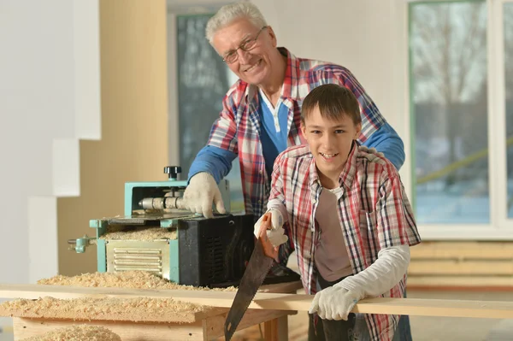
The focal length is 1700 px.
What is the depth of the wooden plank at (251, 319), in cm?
384.5
